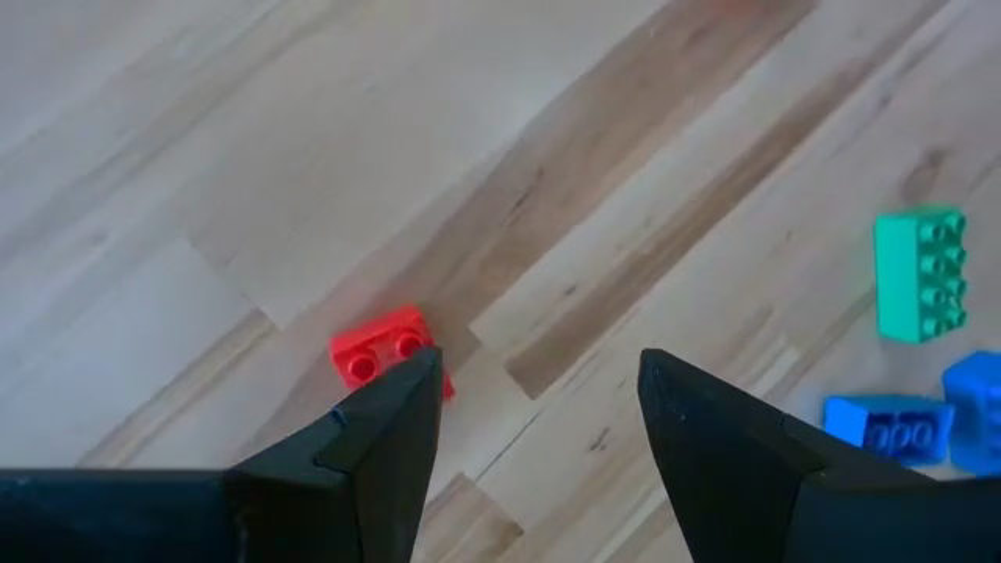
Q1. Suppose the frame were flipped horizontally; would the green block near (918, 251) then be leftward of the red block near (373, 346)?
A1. Yes.

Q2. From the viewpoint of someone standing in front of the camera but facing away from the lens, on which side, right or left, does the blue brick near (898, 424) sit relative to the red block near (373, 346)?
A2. Right.

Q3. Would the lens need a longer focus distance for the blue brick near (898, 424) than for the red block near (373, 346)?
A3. Yes.

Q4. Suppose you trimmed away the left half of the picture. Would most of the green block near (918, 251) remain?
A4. Yes.

